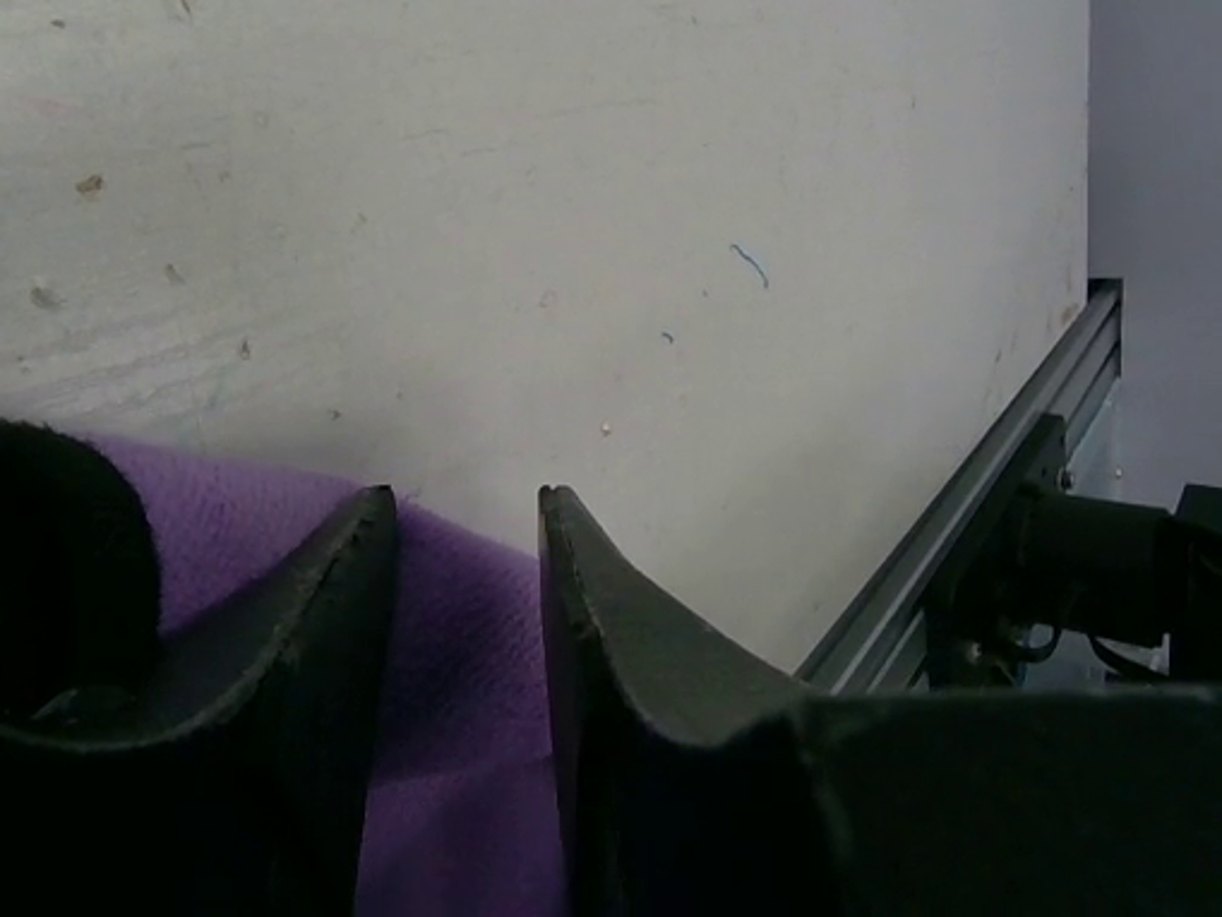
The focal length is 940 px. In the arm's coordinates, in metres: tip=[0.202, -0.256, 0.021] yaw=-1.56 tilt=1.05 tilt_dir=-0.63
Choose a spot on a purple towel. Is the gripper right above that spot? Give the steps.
Purple towel: at (462, 831)
Going straight down, the gripper lands at: (387, 483)
Gap right in the image ≈ 0.005 m
Gap up in the image ≈ -0.060 m
Image right, in the arm's axes = (cos(yaw), sin(yaw)) = (cos(-1.56), sin(-1.56)) = (0.011, -1.000)
Image up, in the arm's axes = (-sin(yaw), cos(yaw)) = (1.000, 0.011)
Move = gap right × image right + gap up × image up = 0.005 × (0.011, -1.000) + (-0.060) × (1.000, 0.011) = (-0.060, -0.006) m
New position = tip + move = (0.202, -0.256) + (-0.060, -0.006) = (0.142, -0.262) m
Distance to move = √((-0.060)² + (-0.006)²) = 0.060 m
Lined up (within 0.02 m)? 0.060 ≥ 0.02, so no
